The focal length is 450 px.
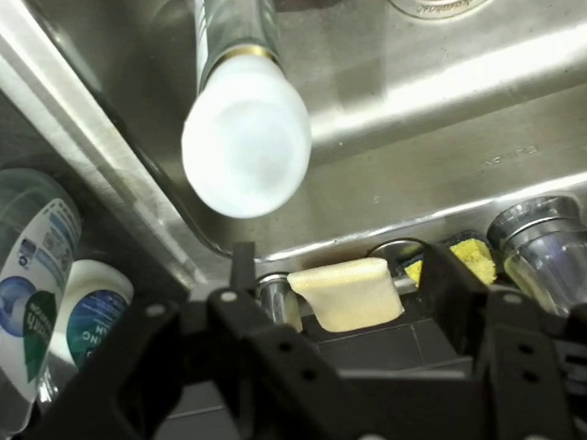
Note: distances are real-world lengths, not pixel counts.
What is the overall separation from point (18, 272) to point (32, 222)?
3.4 cm

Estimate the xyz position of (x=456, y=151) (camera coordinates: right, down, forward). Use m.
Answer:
(0.130, -0.055, 0.371)

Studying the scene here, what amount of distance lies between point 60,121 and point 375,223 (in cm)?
22.9

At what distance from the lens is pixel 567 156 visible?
337 mm

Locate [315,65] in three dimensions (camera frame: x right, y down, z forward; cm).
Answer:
(1.8, -13.2, 38.4)

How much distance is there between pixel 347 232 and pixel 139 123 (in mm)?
174

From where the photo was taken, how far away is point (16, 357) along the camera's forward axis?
208 millimetres

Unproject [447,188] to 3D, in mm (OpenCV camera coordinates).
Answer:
(117, -24, 352)

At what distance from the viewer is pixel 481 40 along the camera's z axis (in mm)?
381

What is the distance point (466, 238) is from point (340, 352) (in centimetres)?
18.9

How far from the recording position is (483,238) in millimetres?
355

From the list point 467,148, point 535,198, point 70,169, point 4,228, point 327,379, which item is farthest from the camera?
point 467,148

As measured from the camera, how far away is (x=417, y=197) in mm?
355

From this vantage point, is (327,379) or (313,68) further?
(313,68)

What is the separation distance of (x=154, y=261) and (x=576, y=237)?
0.301 meters

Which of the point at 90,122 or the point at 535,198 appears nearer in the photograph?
the point at 90,122

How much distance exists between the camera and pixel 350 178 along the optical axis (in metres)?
0.388

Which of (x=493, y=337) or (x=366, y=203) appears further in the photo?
(x=366, y=203)

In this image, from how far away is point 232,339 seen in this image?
110 millimetres

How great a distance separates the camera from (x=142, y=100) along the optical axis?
0.285 meters

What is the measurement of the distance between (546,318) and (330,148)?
304 millimetres

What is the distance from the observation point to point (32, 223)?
24.4 centimetres

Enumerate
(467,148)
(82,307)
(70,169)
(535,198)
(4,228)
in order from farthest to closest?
1. (467,148)
2. (535,198)
3. (82,307)
4. (70,169)
5. (4,228)
